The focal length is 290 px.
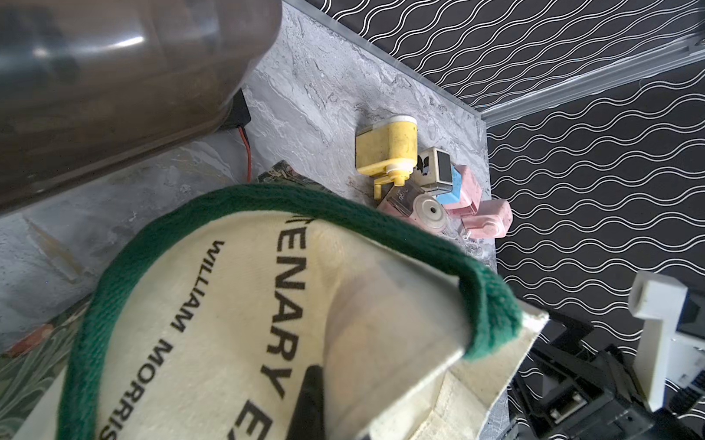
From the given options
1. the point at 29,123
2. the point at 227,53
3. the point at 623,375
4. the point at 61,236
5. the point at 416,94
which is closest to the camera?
the point at 29,123

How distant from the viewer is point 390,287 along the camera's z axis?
86mm

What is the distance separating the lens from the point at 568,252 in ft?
2.296

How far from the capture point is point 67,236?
0.202m

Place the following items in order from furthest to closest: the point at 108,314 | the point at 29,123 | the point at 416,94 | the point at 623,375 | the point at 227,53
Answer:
the point at 416,94, the point at 623,375, the point at 108,314, the point at 227,53, the point at 29,123

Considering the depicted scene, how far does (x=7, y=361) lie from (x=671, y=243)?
921 mm

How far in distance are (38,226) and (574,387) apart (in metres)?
0.409

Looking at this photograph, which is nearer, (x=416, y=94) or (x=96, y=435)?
(x=96, y=435)

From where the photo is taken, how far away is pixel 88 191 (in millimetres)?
213

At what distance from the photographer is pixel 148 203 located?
9.49 inches

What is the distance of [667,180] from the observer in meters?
0.600

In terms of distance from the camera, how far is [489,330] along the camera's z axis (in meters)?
0.076

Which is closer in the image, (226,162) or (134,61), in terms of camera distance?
(134,61)

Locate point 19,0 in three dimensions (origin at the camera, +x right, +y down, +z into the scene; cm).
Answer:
(-7.1, -4.4, 5.8)

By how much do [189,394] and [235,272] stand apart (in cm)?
4.4

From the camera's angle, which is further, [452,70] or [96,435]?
[452,70]

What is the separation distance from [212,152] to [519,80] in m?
0.681

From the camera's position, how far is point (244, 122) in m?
0.286

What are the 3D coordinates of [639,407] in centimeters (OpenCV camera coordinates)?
(19.9, 12.3, 21.5)

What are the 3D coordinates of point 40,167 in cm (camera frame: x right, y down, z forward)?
(-10.8, -1.7, 9.3)

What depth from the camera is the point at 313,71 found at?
1.286 feet

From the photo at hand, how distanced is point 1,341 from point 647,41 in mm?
939
